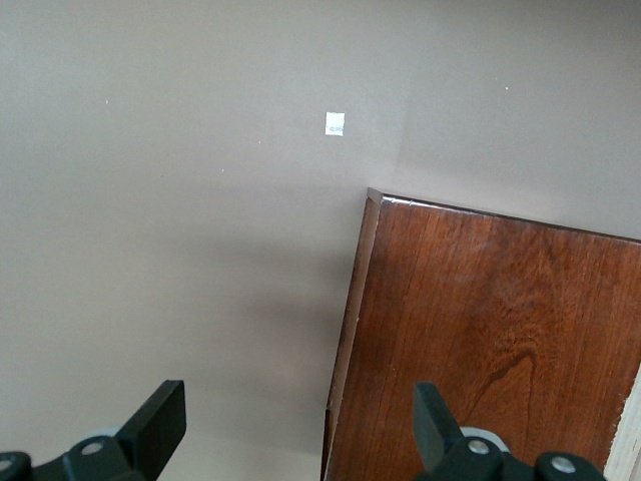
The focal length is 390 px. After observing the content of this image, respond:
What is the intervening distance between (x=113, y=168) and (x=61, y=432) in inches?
17.14

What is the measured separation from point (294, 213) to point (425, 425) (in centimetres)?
43.1

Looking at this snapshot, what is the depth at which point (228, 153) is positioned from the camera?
1.752ft

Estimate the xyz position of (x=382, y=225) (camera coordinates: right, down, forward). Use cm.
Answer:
(5.0, -1.6, 33.1)

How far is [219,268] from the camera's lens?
1.845ft

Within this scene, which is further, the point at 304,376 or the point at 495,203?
the point at 304,376

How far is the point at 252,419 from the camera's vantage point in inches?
23.69

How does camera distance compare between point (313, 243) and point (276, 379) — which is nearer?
point (313, 243)

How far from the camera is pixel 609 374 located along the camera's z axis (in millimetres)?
346

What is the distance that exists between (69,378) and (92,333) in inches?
3.47

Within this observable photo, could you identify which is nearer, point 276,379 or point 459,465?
point 459,465

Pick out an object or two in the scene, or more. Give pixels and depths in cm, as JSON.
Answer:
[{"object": "box", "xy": [501, 341], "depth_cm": 34.4}]

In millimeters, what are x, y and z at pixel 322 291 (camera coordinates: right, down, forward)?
(-2, 67, 562)

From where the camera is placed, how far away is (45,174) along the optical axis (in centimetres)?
55.1

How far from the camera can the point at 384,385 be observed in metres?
0.355

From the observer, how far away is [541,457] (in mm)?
97

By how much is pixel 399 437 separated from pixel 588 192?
0.415 meters

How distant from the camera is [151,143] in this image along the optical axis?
0.536m
